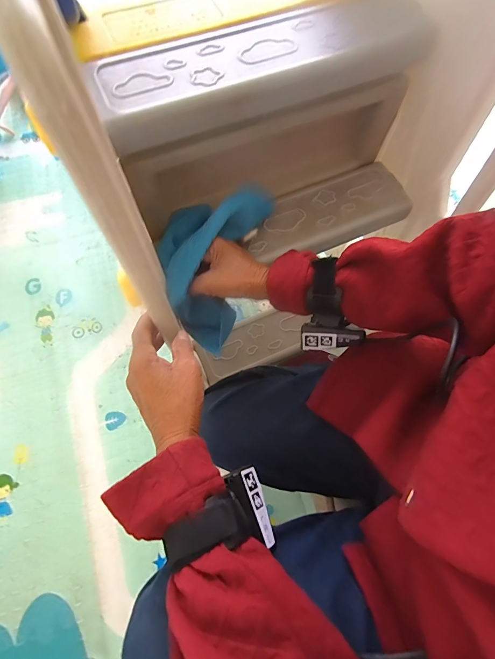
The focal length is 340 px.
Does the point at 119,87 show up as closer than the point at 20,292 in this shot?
Yes

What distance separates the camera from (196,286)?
14.57 inches

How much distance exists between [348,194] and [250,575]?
47.9 centimetres

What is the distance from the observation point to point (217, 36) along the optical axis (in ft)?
1.14

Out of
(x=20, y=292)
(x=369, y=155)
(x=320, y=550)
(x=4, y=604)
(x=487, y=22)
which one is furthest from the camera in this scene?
(x=20, y=292)

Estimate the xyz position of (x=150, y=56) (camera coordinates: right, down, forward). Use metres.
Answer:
(-0.096, -0.272, 0.336)

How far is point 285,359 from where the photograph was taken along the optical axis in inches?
23.41

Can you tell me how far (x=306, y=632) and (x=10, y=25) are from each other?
0.34 meters

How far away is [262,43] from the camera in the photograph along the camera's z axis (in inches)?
13.65

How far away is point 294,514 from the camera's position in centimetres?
65.3

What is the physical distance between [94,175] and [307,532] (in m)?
0.36

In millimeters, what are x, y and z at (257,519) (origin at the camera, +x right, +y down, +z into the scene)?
(8, 159, 281)

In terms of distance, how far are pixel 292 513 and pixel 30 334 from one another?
0.69m

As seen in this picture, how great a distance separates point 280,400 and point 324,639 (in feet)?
0.76

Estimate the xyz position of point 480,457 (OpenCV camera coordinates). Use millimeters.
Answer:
(125, 69, 181)

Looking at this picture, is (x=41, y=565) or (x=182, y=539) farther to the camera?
(x=41, y=565)

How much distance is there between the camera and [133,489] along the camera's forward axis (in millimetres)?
236

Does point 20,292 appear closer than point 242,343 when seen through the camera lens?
No

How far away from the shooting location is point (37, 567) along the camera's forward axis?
61.4 centimetres

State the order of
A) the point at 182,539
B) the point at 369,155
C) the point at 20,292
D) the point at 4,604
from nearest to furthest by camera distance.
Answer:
the point at 182,539
the point at 369,155
the point at 4,604
the point at 20,292

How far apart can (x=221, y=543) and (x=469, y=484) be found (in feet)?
0.51

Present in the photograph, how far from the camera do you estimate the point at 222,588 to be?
0.21 m

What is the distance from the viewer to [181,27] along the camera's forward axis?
0.36m
